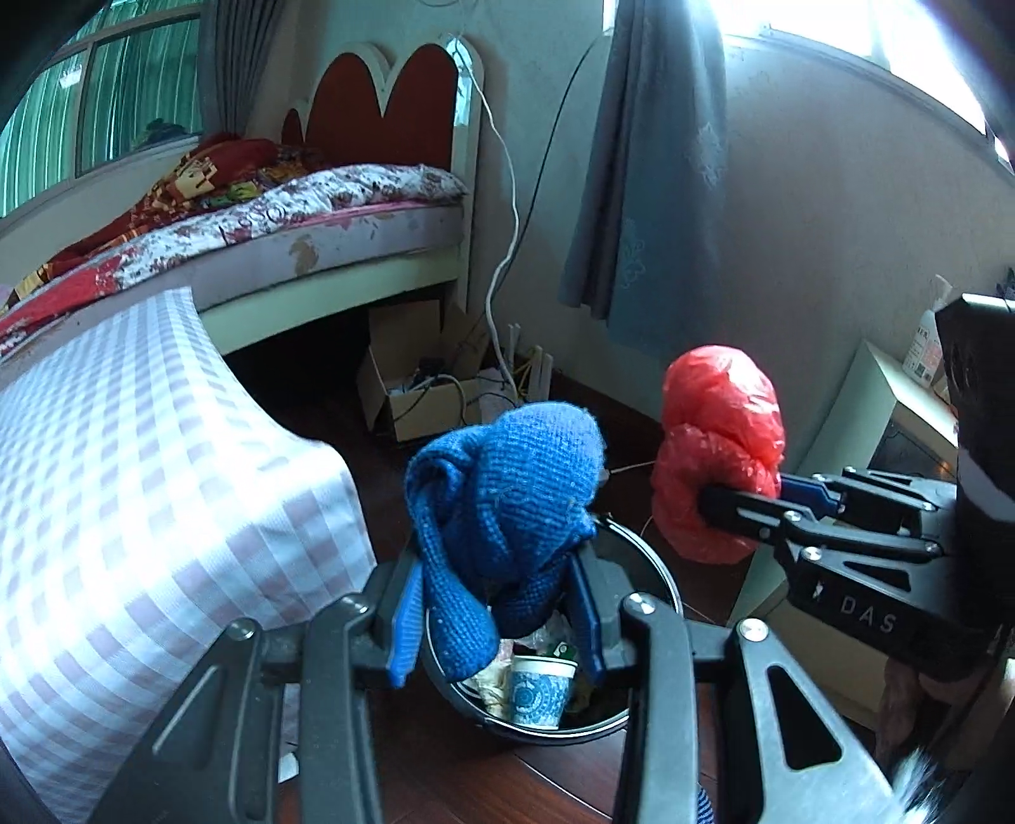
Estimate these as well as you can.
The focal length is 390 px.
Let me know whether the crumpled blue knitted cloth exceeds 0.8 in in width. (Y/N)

Y.

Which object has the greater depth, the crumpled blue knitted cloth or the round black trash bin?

The round black trash bin.

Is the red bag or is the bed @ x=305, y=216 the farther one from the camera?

The bed.

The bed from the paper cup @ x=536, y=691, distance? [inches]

Approximately 32.3 in.

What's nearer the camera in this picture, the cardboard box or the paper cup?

The paper cup.

